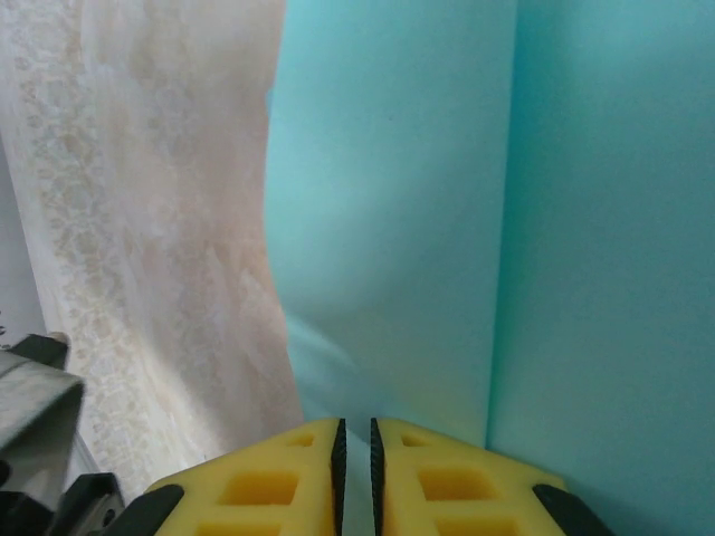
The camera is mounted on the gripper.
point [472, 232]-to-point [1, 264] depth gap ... 428 mm
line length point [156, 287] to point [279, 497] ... 141 mm
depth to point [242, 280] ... 130 mm
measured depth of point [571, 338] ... 61 mm
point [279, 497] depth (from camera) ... 72 mm
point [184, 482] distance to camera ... 64 mm
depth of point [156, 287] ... 188 mm
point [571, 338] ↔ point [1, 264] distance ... 619 mm
